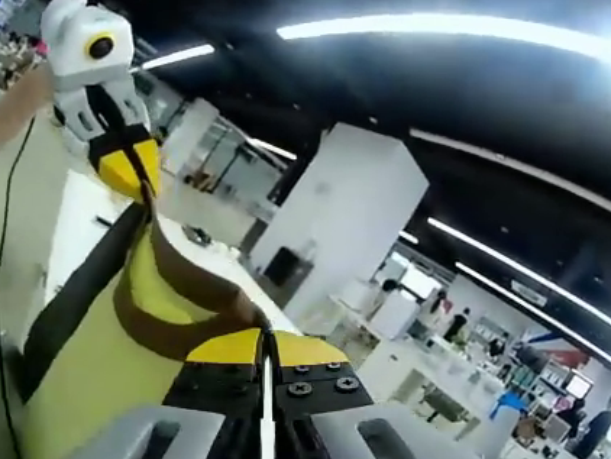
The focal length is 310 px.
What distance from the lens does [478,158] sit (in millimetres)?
2767

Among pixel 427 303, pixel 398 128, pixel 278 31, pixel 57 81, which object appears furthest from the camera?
pixel 427 303

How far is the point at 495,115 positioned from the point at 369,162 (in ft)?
5.125

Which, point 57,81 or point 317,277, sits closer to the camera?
point 57,81

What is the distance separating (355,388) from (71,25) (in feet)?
0.936

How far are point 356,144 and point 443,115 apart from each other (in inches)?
48.48

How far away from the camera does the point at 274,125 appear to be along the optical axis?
4.849 meters

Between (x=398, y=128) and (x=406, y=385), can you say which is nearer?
(x=406, y=385)

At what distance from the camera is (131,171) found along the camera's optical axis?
0.199 metres

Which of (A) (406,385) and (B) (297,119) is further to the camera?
(B) (297,119)

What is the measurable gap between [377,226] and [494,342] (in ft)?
13.628

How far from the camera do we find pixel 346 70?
2.723 m

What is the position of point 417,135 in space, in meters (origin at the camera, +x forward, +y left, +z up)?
(3.070, -1.243, 0.987)

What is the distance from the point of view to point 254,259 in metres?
3.681

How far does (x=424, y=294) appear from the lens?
4.911m

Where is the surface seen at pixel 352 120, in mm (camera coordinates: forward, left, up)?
(3713, -623, 1369)

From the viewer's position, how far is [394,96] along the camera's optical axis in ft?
8.925

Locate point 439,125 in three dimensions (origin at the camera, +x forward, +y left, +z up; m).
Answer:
(2.719, -1.358, 0.991)

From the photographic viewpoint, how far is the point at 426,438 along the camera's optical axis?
0.171ft

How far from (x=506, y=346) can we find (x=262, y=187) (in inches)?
226.33

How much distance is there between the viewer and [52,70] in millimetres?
160

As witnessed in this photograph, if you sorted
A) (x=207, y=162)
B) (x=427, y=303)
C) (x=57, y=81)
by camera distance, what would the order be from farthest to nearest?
(x=207, y=162), (x=427, y=303), (x=57, y=81)

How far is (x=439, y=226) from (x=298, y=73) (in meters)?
3.542
